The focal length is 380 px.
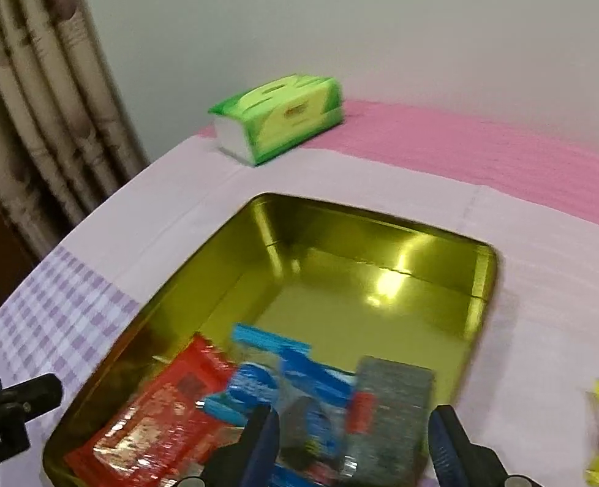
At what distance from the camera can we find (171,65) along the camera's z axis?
705 millimetres

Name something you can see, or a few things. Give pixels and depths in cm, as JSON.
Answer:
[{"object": "tabletop", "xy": [569, 280], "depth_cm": 21.4}]

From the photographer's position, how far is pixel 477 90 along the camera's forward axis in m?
0.388

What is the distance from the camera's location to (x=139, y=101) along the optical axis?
2.863 feet

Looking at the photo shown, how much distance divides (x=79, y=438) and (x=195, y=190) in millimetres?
285

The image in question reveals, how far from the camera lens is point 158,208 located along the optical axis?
1.303 ft

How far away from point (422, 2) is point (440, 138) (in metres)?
0.173

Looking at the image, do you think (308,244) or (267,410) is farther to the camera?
(308,244)

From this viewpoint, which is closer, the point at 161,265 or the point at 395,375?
the point at 395,375

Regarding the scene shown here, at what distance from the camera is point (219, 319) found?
0.252m

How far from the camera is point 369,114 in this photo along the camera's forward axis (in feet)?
1.515

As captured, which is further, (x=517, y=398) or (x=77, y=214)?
(x=77, y=214)

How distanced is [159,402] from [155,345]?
0.049m

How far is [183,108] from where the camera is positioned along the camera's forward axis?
2.552 ft

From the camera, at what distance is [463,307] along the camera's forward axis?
0.216 metres

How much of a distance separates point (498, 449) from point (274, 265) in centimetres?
19.5

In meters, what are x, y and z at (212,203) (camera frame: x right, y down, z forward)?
(-0.088, -0.042, 0.374)

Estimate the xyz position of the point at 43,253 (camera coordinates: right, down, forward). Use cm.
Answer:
(-69.6, -1.1, 85.3)
